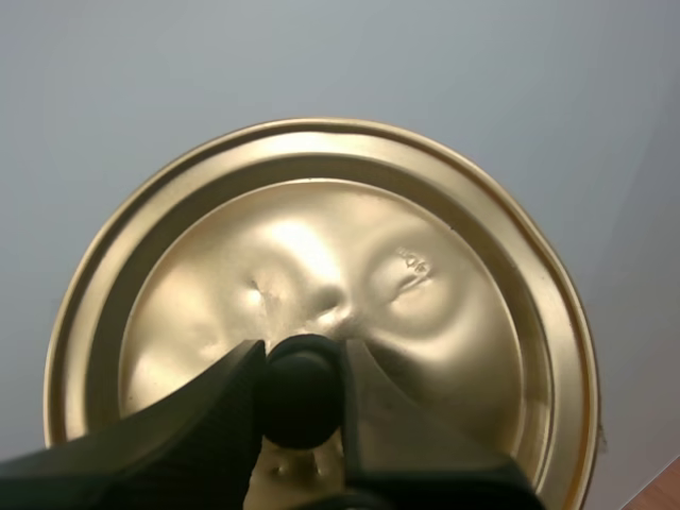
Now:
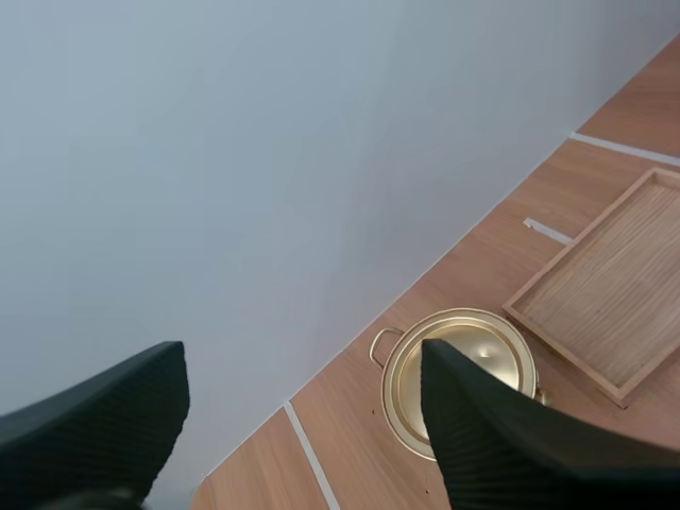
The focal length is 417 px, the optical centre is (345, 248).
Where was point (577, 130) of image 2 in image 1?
out of view
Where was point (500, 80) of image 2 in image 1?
out of view
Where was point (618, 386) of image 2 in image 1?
out of view
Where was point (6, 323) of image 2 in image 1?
out of view
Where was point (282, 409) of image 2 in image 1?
out of view
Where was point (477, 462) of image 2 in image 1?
on the gripper
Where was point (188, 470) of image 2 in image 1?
out of view
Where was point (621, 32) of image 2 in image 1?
out of view
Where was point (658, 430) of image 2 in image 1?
out of view
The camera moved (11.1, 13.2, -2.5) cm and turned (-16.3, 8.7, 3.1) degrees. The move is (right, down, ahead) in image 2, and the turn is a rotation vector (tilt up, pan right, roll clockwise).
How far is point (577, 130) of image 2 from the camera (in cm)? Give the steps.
Match in image 1: out of view, so can't triangulate
Estimated depth ~ 64.7 cm
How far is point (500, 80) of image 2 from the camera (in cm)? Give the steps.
Match in image 1: out of view, so can't triangulate
Estimated depth ~ 53.9 cm
